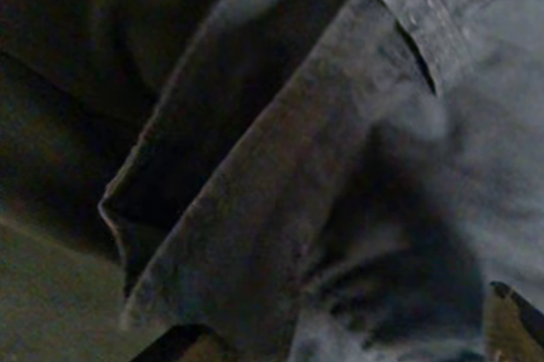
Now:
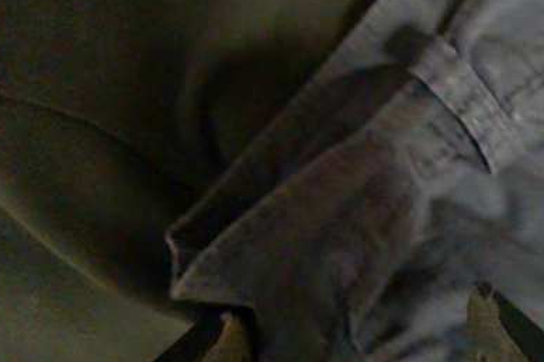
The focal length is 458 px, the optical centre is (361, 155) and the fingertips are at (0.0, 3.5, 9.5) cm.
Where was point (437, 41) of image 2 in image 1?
out of view
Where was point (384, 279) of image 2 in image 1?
[325, 214]
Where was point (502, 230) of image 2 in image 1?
[444, 155]
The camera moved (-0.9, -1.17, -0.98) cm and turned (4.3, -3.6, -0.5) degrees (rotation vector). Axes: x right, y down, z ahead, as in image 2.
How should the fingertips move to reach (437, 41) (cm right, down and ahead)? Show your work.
Match in image 1: out of view, so can't triangulate
Estimated depth ≈ 11.9 cm
Right of the camera = (x - centre x) × depth / focal length = (437 - 361) × 11.9 / 458 = 2.0 cm
Down from the camera = (y - centre y) × depth / focal length = (41 - 155) × 11.9 / 458 = -3.0 cm
Offset = (right, down, depth) - fingertips = (2.0, -3.0, 11.9) - (0.0, 3.5, 9.5) = (2.0, -6.5, 2.4) cm
Between the fingers? no
